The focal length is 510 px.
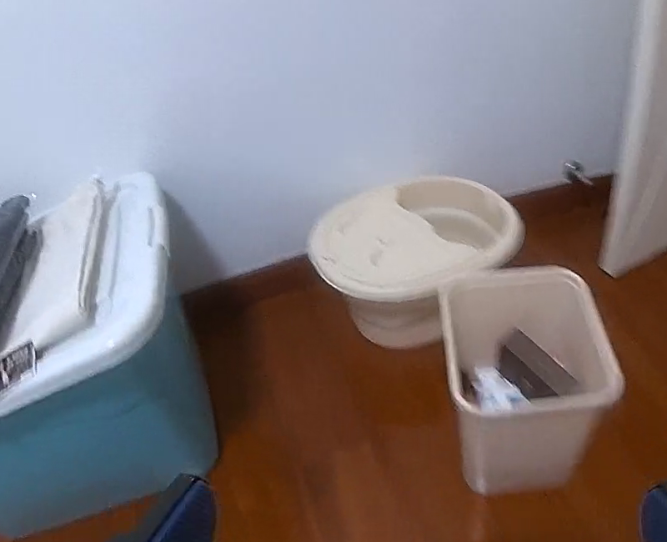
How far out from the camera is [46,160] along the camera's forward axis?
843 millimetres

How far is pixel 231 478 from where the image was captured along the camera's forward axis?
0.846 meters

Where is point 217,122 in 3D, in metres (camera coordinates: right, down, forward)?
(-0.219, -0.273, 0.924)

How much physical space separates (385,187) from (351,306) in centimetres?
27.1

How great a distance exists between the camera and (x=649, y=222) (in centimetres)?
101.2

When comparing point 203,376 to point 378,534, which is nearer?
point 378,534

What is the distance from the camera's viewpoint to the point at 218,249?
1.096 meters

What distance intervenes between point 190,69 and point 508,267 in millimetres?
787

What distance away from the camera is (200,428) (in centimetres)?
82.9

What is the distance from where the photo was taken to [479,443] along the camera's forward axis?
24.74 inches

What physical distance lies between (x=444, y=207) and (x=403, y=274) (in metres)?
0.301

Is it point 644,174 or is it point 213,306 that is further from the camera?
point 213,306

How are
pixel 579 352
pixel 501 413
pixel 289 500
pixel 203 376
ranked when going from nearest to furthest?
pixel 501 413, pixel 579 352, pixel 289 500, pixel 203 376

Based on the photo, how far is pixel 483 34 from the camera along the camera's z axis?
94.7 centimetres

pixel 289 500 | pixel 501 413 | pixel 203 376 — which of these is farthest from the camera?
pixel 203 376

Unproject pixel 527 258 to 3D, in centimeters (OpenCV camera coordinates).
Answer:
(44.2, -3.4, 114.3)

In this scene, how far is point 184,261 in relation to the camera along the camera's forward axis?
108.7 cm

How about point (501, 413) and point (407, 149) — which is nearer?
point (501, 413)

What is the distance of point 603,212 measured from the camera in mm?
1244

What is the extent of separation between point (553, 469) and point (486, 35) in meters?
0.822

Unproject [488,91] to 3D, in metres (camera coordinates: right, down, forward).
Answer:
(0.314, -0.390, 1.034)

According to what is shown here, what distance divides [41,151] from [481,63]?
0.864 metres

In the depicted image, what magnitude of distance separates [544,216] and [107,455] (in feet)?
3.670
